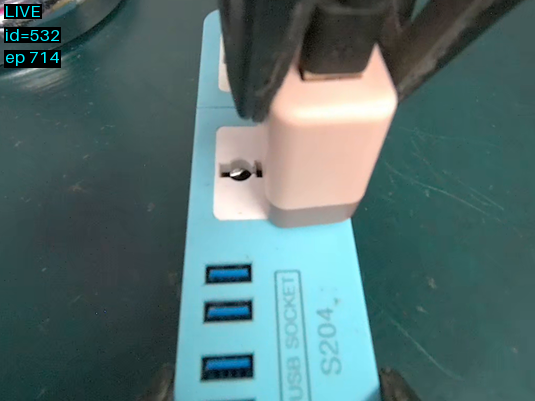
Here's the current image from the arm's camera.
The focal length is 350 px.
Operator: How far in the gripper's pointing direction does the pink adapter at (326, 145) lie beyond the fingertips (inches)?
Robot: 0.3 inches
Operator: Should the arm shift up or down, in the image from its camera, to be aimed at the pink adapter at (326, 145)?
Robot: up
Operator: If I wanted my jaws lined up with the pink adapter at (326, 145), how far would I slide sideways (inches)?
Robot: right: 0.4 inches
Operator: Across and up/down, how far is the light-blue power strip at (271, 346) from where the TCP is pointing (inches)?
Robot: left: 0.1 inches, then up: 0.8 inches
